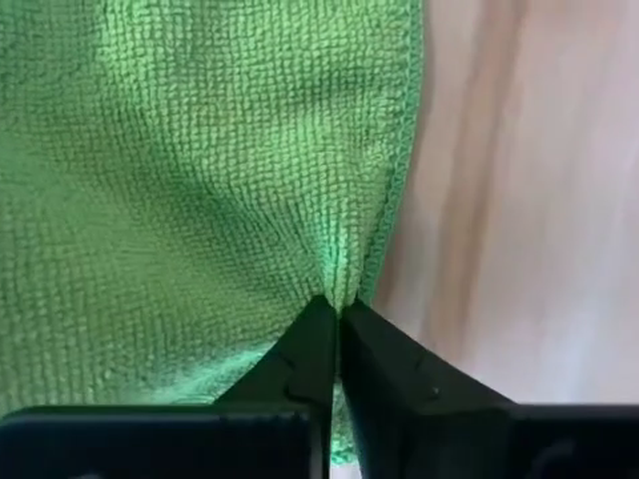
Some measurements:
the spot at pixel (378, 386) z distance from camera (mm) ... 72
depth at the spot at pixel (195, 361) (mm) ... 101
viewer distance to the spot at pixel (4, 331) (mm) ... 88
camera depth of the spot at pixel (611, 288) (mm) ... 101
